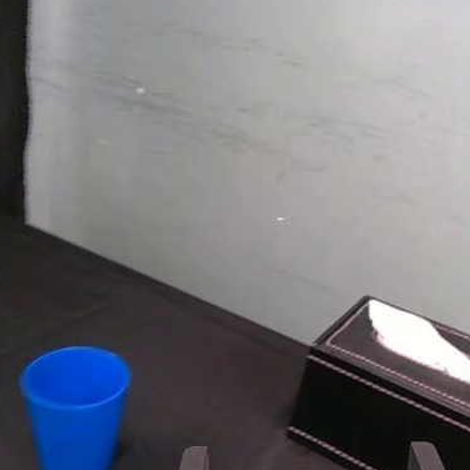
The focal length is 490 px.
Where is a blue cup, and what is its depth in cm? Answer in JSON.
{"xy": [74, 386], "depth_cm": 34.8}
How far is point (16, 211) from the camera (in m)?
0.96
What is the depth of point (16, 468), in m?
0.34
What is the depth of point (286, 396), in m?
0.47
